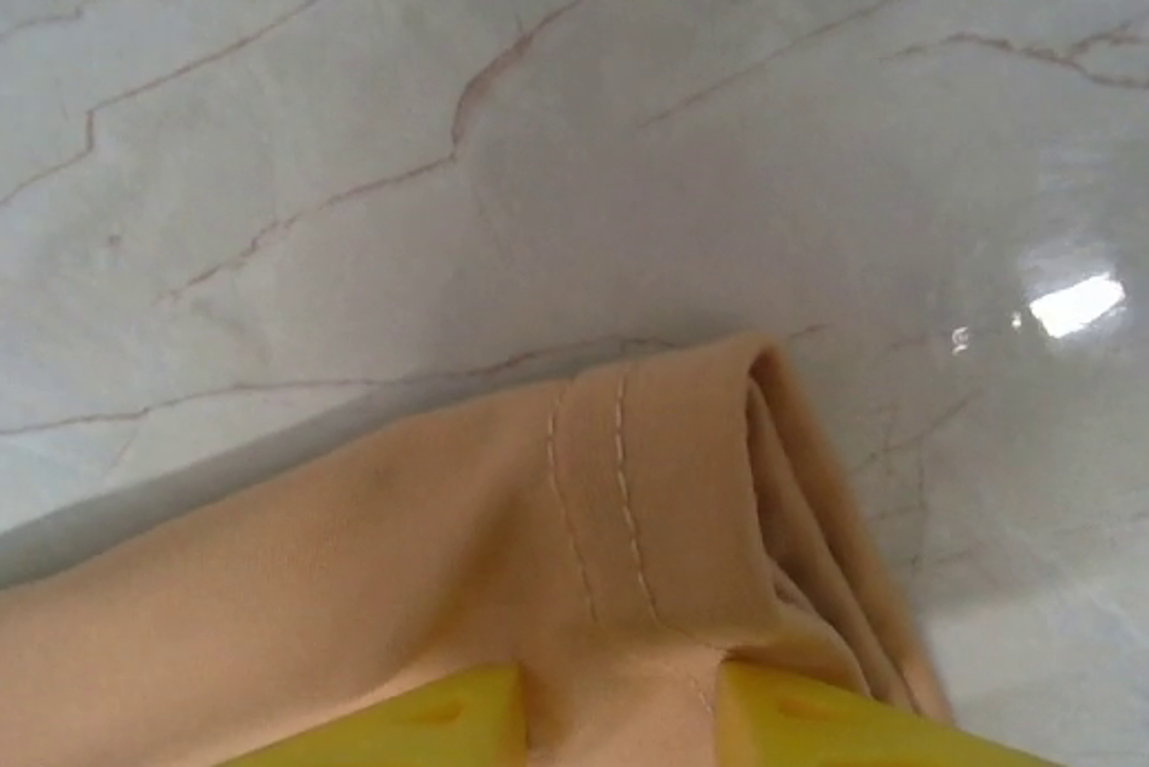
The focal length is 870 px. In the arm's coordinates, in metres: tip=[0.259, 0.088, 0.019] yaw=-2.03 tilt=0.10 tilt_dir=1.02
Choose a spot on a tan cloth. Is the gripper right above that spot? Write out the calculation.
Tan cloth: at (622, 527)
Spot straight below the gripper: (618, 707)
Gap right in the image ~ 0.001 m
Gap up in the image ~ 0.025 m
Image right, in the arm's axes = (cos(yaw), sin(yaw)) = (cos(-2.03), sin(-2.03)) = (-0.443, -0.896)
Image up, in the arm's axes = (-sin(yaw), cos(yaw)) = (0.896, -0.443)
Move = gap right * image right + gap up * image up = 0.001 * (-0.443, -0.896) + 0.025 * (0.896, -0.443) = (0.022, -0.012) m
Goal = tip + move = (0.259, 0.088) + (0.022, -0.012) = (0.281, 0.076) m
Distance to move = sqrt(0.022**2 + (-0.012)**2) = 0.025 m
Lined up (within 0.02 m)? 0.025 >= 0.02, so no
